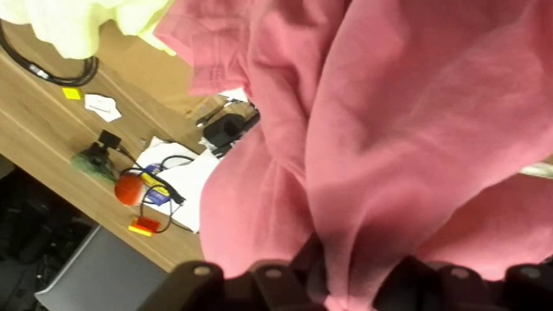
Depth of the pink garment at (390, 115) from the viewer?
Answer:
It's about 15 cm away.
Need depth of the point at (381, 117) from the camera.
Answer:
About 15 cm.
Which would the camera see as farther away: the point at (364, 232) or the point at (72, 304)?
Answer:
The point at (72, 304).
